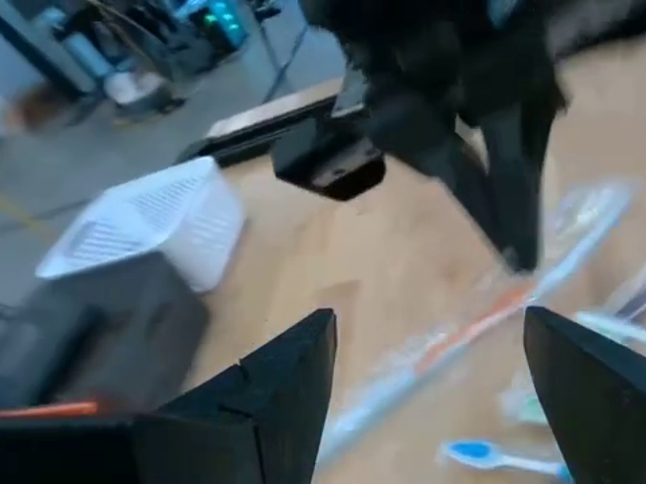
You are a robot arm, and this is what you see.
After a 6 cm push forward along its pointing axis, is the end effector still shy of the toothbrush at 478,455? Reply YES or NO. YES.
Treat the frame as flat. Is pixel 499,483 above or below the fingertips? Below.
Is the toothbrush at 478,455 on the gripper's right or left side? right
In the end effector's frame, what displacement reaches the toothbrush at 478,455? Right: 4.1 cm, down: 13.8 cm, forward: 9.3 cm.
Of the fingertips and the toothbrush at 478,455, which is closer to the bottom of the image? The toothbrush at 478,455.
